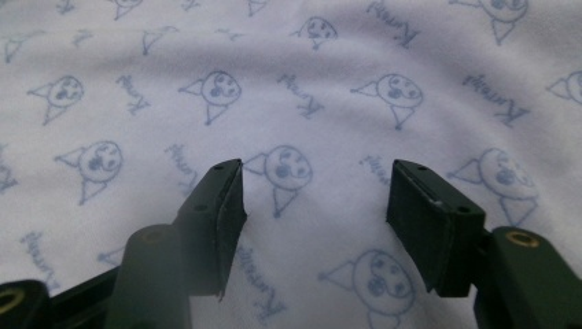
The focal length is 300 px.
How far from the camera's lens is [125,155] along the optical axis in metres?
0.127

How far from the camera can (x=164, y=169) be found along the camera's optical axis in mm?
121

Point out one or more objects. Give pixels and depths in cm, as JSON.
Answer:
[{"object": "cloth", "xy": [309, 67], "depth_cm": 13.9}]

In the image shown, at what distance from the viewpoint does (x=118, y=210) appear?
11.1cm

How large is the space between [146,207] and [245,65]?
0.256 ft

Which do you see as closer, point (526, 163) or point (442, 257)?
point (442, 257)

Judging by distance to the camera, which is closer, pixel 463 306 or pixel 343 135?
pixel 463 306

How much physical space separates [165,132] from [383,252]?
103 millimetres

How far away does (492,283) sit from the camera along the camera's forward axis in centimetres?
6.4

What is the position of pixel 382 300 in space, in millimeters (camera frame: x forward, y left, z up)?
(95, -29, -44)

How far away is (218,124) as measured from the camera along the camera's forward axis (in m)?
0.131

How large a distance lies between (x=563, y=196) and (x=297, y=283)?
0.307 ft

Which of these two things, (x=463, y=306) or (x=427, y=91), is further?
(x=427, y=91)

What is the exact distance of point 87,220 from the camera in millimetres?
110

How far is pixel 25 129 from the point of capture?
151 mm

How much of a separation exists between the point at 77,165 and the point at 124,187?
3.0 cm

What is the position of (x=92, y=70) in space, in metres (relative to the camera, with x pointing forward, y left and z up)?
(0.161, 0.108, 0.051)

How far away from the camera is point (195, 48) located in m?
0.151
